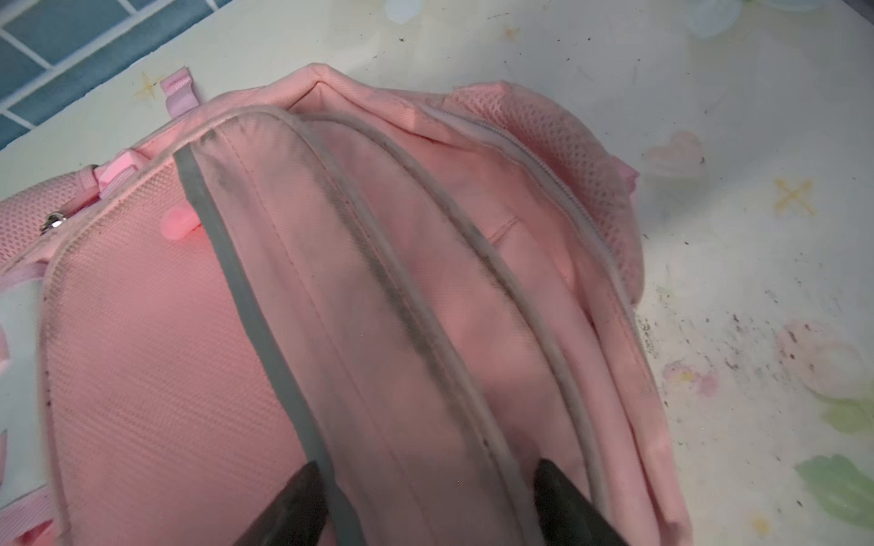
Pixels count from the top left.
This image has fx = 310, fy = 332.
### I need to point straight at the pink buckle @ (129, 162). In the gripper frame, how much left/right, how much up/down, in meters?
The gripper should go 0.158 m left and 0.072 m up.

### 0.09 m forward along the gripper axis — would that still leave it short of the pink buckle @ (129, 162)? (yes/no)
Yes

